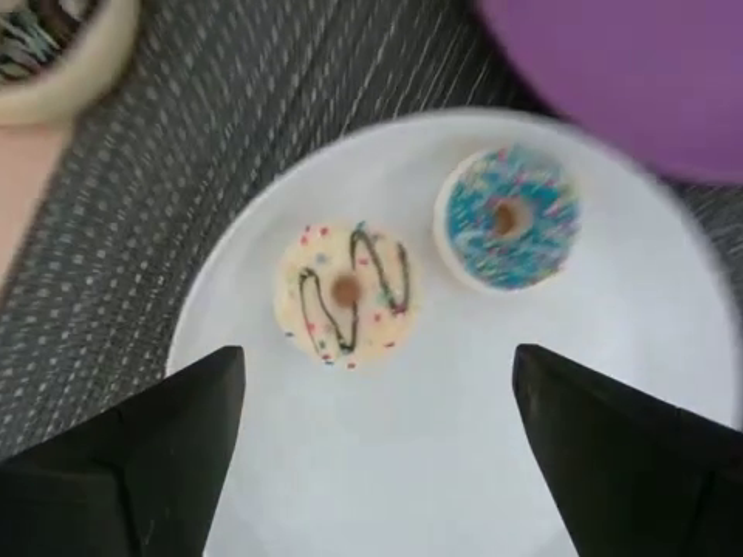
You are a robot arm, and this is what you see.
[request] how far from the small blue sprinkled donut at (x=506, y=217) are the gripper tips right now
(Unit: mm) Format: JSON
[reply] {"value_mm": 81}
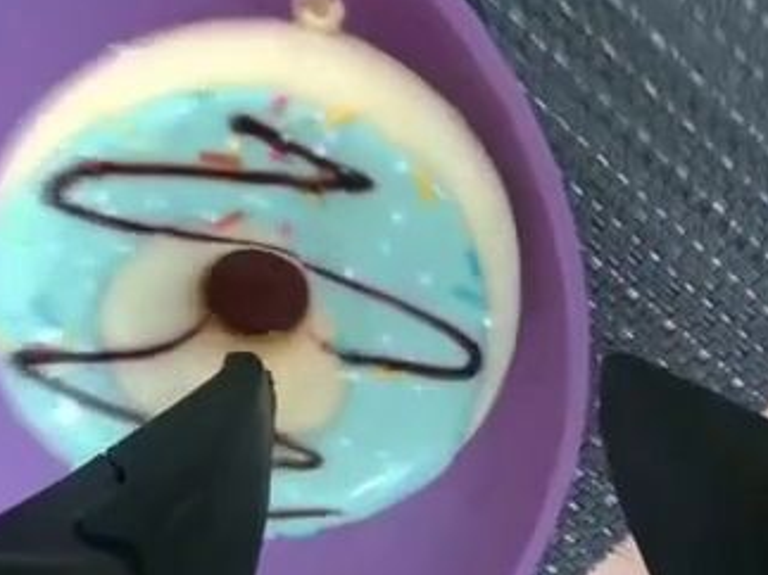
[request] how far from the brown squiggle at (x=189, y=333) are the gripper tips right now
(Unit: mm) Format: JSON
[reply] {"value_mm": 39}
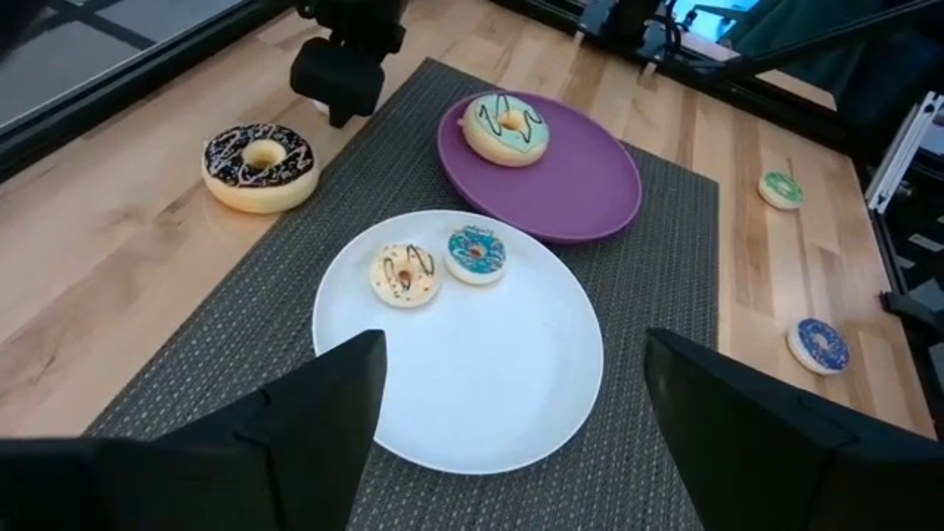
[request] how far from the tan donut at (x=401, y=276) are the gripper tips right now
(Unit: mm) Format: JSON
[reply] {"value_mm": 231}
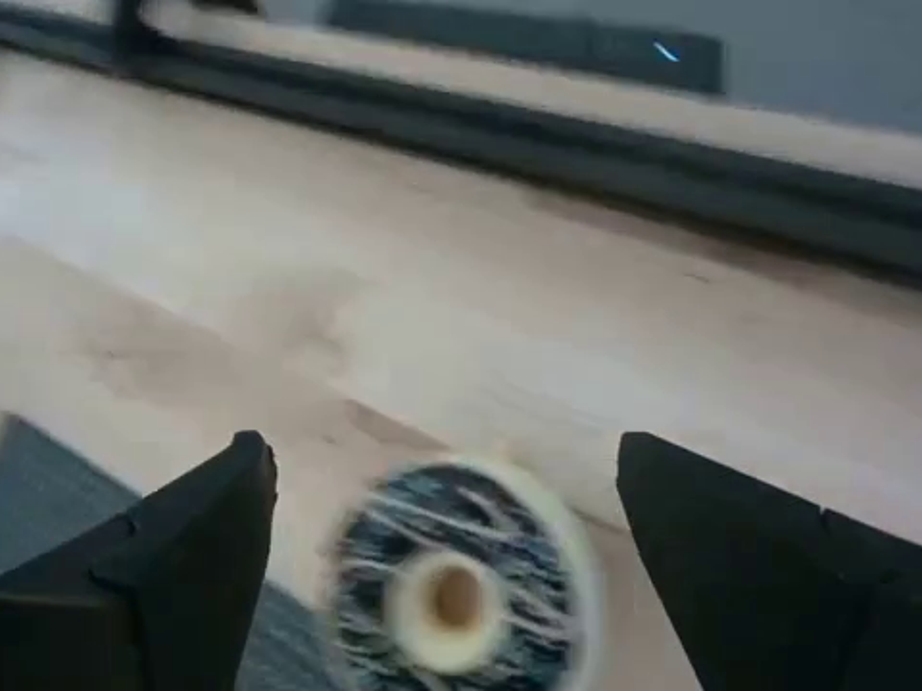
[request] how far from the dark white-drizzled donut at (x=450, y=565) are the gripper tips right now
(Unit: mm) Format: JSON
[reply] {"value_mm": 78}
